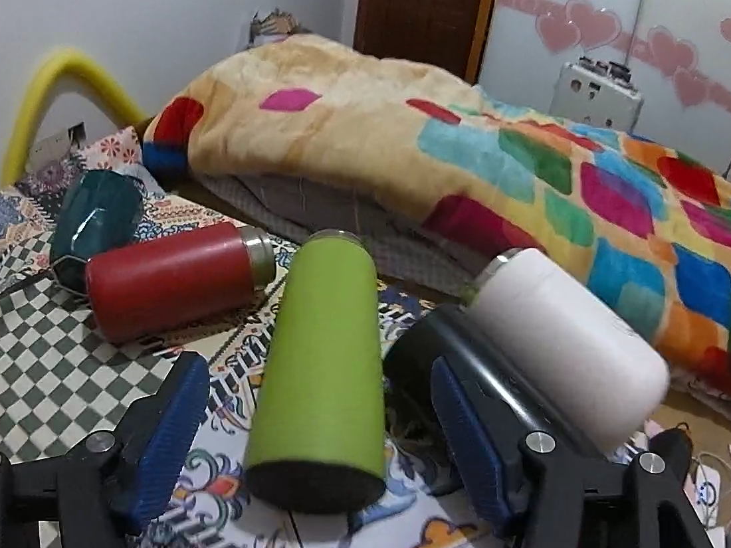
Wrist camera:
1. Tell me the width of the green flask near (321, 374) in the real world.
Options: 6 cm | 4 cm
6 cm
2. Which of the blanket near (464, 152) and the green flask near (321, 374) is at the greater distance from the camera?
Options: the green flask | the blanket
the blanket
